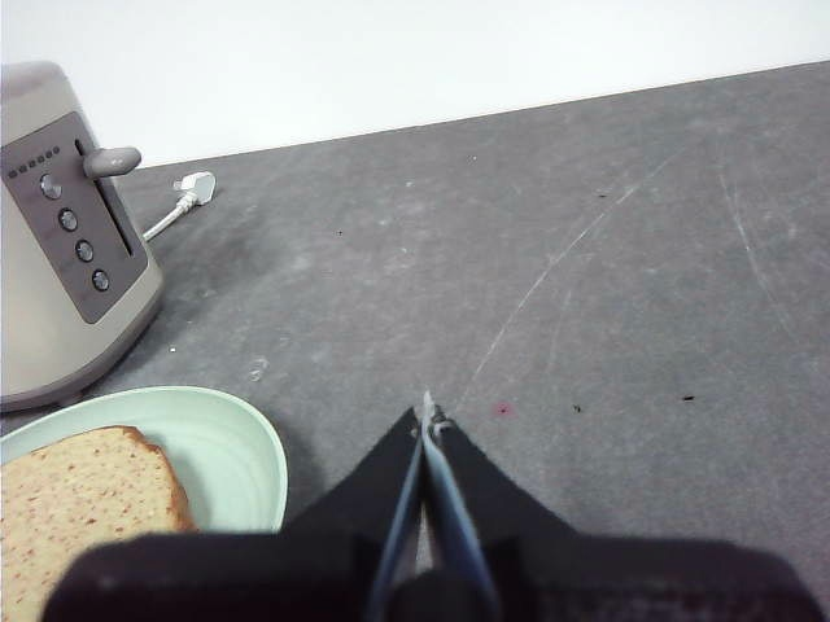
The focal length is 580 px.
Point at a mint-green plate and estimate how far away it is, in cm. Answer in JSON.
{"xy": [223, 447], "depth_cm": 30.7}
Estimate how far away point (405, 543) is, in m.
0.096
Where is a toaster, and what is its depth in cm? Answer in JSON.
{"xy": [82, 281], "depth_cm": 35.8}
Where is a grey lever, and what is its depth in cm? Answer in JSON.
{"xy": [101, 162], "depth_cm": 36.4}
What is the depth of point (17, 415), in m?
0.367
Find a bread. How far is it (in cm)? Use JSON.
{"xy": [84, 491], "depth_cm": 27.5}
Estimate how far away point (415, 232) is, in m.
0.500
